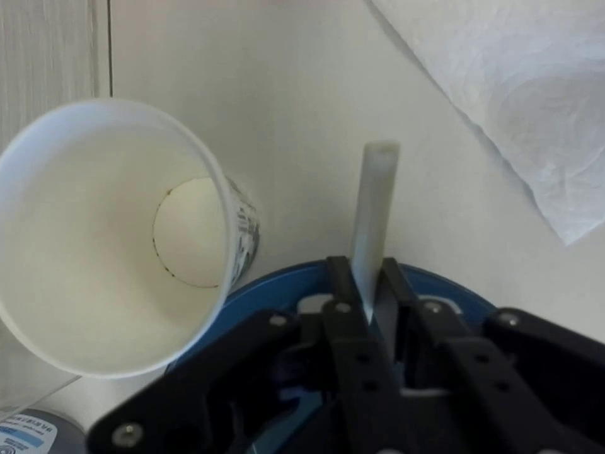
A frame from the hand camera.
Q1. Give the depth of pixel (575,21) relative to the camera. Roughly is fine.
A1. approx. 0.24m

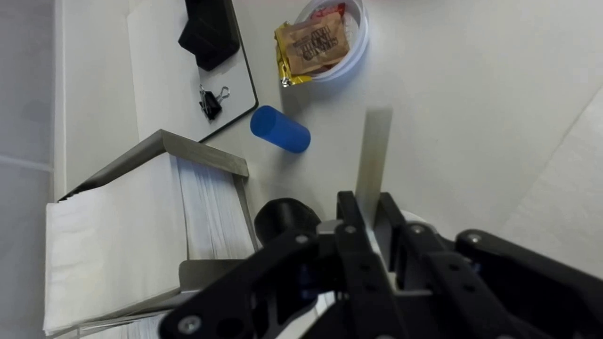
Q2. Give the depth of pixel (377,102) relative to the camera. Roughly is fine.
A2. approx. 0.32m

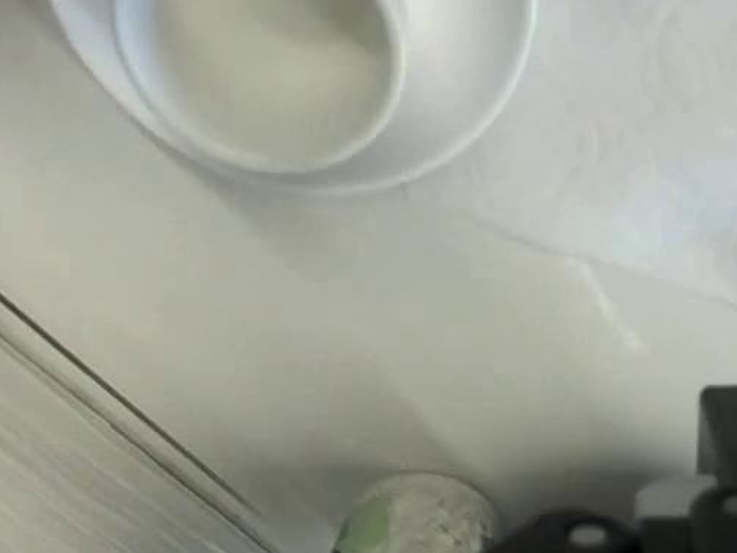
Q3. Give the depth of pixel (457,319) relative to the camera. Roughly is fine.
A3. approx. 0.36m

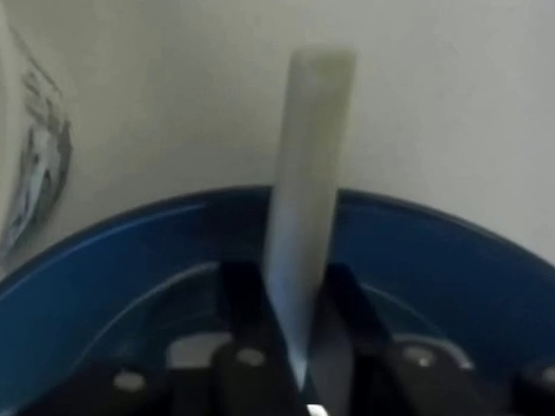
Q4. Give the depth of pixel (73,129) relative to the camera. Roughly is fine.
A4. approx. 0.23m

